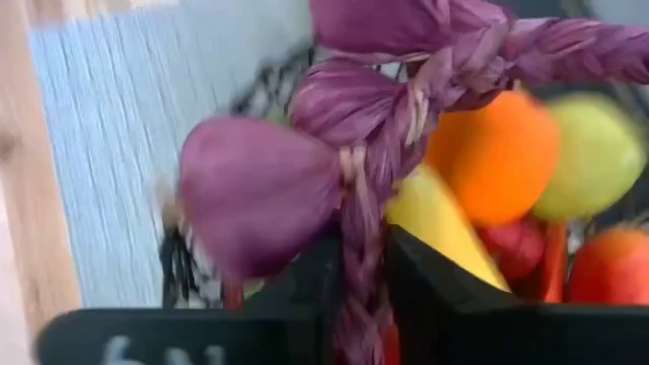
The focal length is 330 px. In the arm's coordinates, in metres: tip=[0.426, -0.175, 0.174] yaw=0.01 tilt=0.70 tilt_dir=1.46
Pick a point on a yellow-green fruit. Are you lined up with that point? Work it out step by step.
Yellow-green fruit: at (602, 156)
Spot straight below the gripper: (356, 239)
Gap right in the image ~ 0.144 m
Gap up in the image ~ 0.053 m
Image right, in the arm's axes = (cos(yaw), sin(yaw)) = (cos(0.01), sin(0.01)) = (1.000, 0.010)
Image up, in the arm's axes = (-sin(yaw), cos(yaw)) = (-0.010, 1.000)
Move = gap right * image right + gap up * image up = 0.144 * (1.000, 0.010) + 0.053 * (-0.010, 1.000) = (0.143, 0.054) m
New position = tip + move = (0.426, -0.175) + (0.143, 0.054) = (0.569, -0.121) m
Length of the move = sqrt(0.143**2 + 0.054**2) = 0.153 m
Lined up (within 0.02 m)? 0.153 >= 0.02, so no
